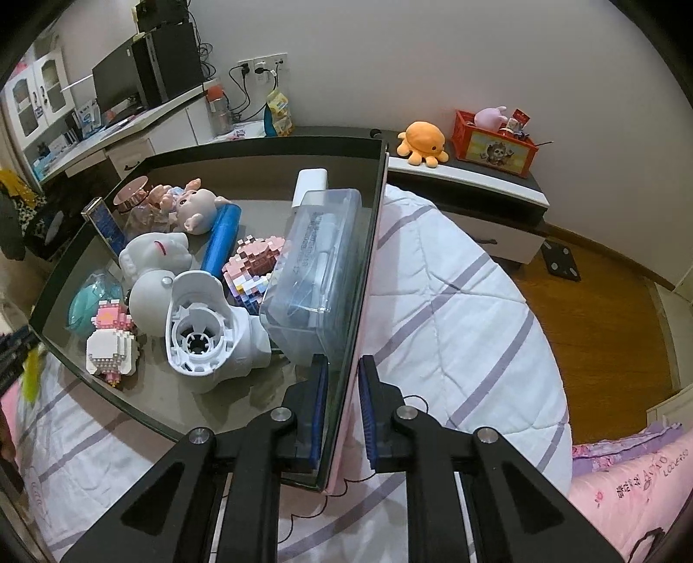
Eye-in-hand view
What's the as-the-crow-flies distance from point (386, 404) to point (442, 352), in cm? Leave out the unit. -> 8.4
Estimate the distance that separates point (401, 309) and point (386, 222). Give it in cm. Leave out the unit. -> 8.2
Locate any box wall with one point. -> (346, 367)
